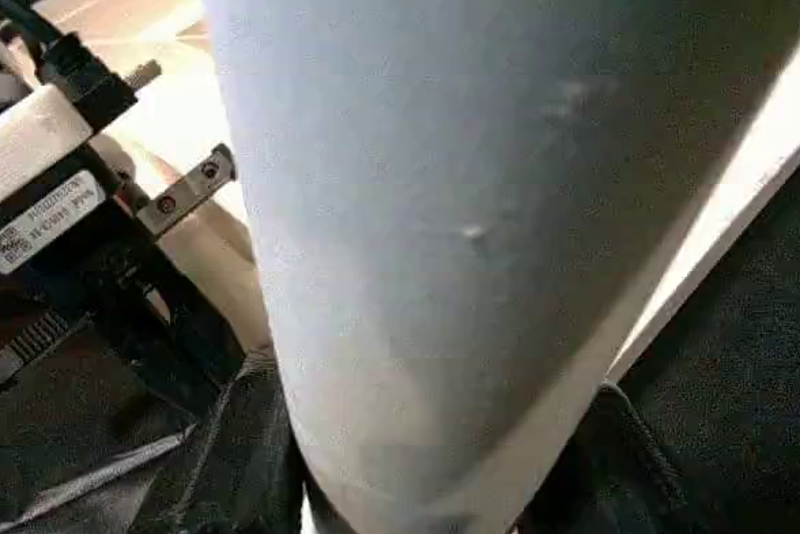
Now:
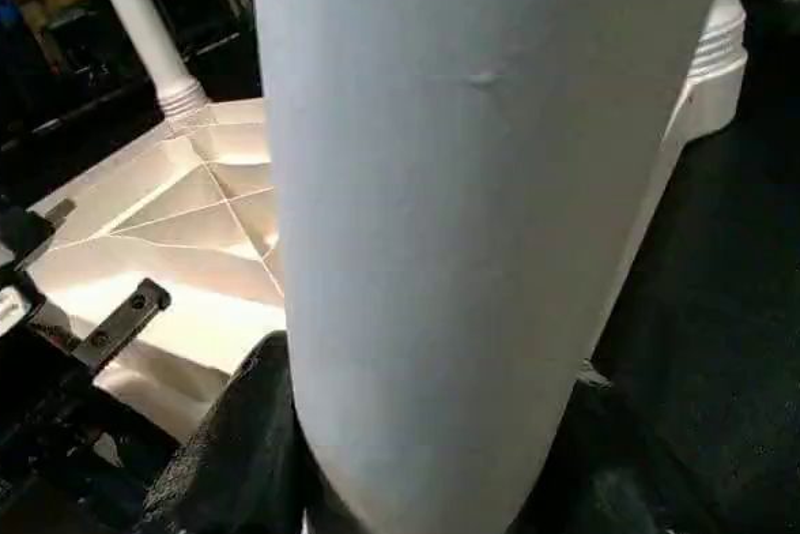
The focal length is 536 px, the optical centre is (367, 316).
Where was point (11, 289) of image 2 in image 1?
[87, 173]
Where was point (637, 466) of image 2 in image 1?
on the gripper
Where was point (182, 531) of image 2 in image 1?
on the gripper
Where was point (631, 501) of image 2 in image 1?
on the gripper
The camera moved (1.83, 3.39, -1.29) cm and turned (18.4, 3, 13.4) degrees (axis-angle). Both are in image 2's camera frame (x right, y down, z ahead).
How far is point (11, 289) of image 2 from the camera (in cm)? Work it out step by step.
Match in image 1: (87, 173)
Lens distortion: small
With the camera's turn undone = (87, 173) rotated by (-18.4, -3, -13.4) degrees = (49, 418)
Shift in y = 418 - 289 = 129 px
Pixels from centre = 418 - 316 = 102 px
Depth = (focal length × move down - pixels from centre × move ahead) / shift = (536 × 3.39 - 102 × (-1.29)) / 129 = (1817.04 - (-131.58)) / 129 = 1948.62 / 129 = 15.1 cm
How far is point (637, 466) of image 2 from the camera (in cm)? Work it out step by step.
Match in image 1: it moves with the camera, so can't triangulate
Estimated depth ≈ 6.3 cm
